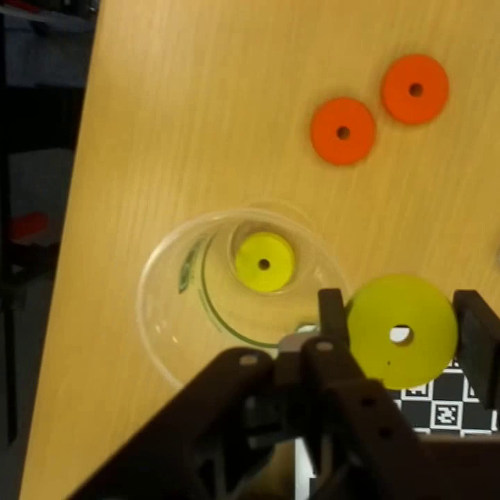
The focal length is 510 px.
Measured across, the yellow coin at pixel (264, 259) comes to 3.6 cm.
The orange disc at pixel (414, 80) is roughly 3.7 cm across.
